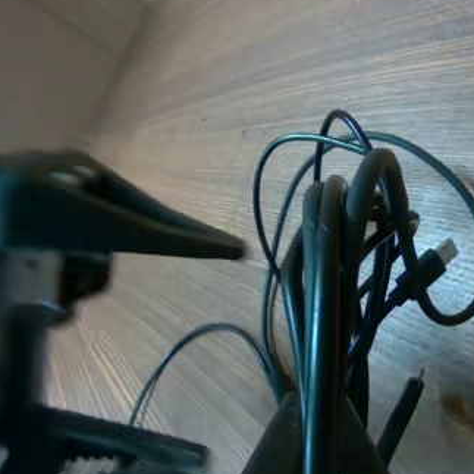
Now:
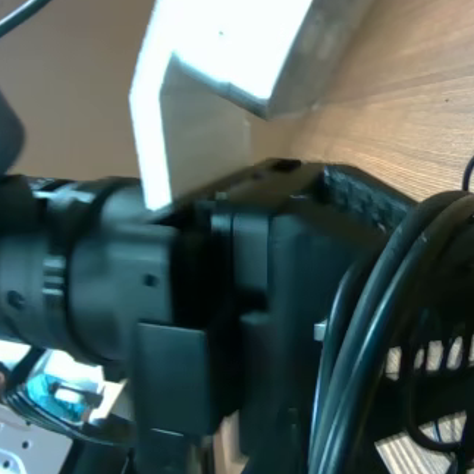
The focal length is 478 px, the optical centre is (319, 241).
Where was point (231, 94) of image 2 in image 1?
moved
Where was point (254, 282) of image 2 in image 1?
moved
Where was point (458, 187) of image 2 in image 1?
[217, 201]
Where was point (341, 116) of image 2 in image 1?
[114, 144]
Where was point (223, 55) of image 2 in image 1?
out of view
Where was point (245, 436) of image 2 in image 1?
moved
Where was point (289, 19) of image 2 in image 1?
out of view
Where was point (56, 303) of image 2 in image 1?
out of view
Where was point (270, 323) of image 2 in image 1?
moved
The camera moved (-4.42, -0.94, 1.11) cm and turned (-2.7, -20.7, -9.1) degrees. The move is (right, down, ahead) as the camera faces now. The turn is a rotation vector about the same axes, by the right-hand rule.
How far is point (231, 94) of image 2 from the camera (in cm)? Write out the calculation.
Same point in image 1: it moved, so can't triangulate
Estimated depth ≈ 10.0 cm
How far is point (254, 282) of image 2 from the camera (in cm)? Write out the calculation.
Same point in image 1: it moved, so can't triangulate
Estimated depth ≈ 10.4 cm
